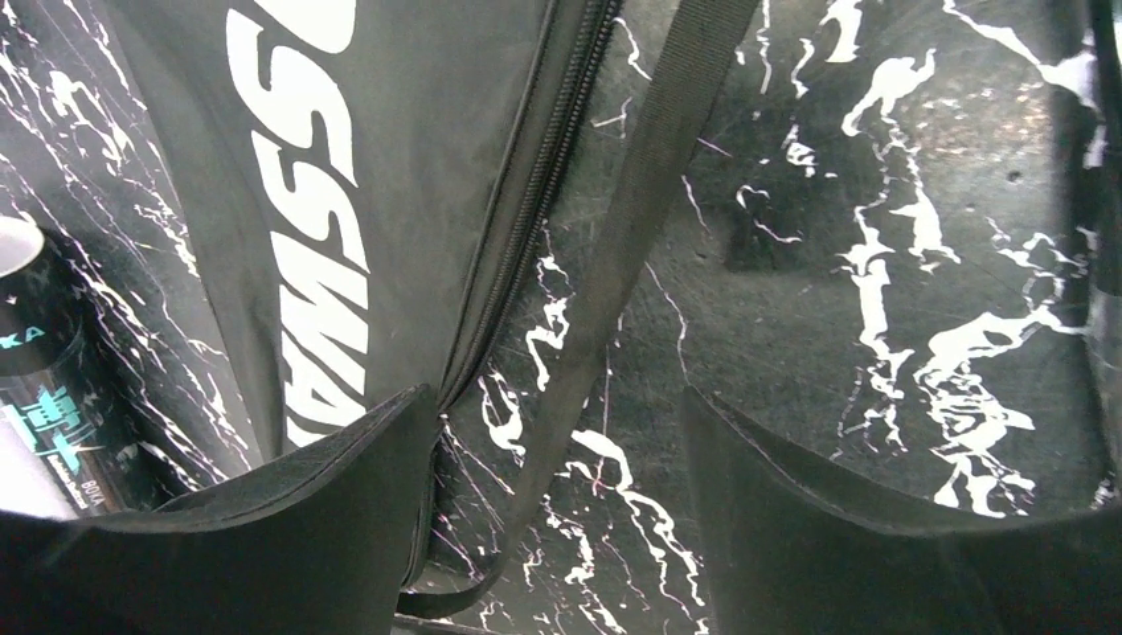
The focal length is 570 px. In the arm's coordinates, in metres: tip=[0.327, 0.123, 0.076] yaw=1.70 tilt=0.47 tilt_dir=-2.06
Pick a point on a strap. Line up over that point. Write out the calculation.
Strap: at (641, 195)
Spot straight below the gripper: (627, 287)
Error right in the picture: about 0.002 m
Error up in the picture: about 0.034 m
Picture right, in the arm's axes = (cos(yaw), sin(yaw)) = (cos(1.70), sin(1.70)) = (-0.129, 0.992)
Picture up, in the arm's axes = (-sin(yaw), cos(yaw)) = (-0.992, -0.129)
Move = error right * picture right + error up * picture up = 0.002 * (-0.129, 0.992) + 0.034 * (-0.992, -0.129) = (-0.034, -0.002) m
Target = tip + move = (0.327, 0.123) + (-0.034, -0.002) = (0.293, 0.121) m
Distance to move = sqrt((-0.034)^2 + (-0.002)^2) = 0.034 m
Already lined up (within 0.02 m)? 0.034 >= 0.02, so no
